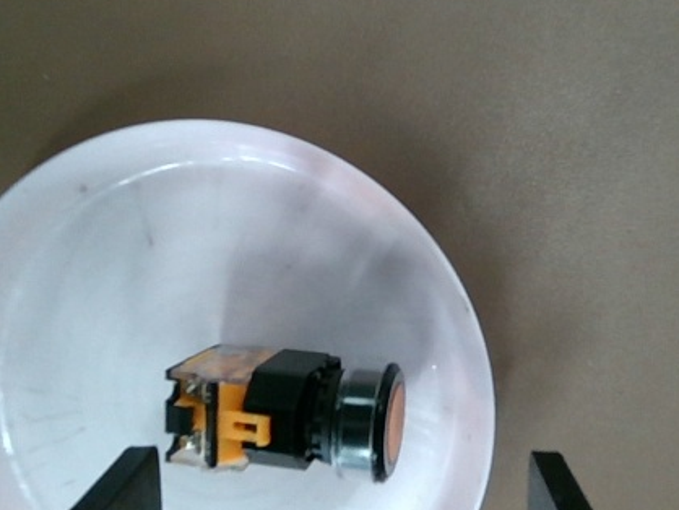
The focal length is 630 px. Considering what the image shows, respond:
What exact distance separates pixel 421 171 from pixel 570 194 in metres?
0.050

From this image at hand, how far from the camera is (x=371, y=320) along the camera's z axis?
20.9cm

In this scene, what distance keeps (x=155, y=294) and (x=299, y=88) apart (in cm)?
8.6

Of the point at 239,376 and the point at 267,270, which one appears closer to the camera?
the point at 239,376

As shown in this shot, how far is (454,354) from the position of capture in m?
0.200

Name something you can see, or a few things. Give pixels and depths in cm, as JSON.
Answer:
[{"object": "white dish", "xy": [62, 268], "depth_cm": 22.5}]

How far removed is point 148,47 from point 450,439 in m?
0.165

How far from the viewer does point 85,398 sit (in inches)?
9.04

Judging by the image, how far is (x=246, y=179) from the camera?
0.211 metres

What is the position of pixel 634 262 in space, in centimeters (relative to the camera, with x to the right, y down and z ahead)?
(9.7, 0.2, 19.9)

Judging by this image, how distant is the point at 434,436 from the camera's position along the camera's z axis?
20.8cm

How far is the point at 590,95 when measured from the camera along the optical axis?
7.70 inches

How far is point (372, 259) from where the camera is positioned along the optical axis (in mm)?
207

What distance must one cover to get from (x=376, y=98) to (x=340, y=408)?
3.92 inches

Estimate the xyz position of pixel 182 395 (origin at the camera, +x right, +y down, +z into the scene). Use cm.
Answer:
(-4.7, 4.3, 19.6)

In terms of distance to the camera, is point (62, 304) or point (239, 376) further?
point (62, 304)

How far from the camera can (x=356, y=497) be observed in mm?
217
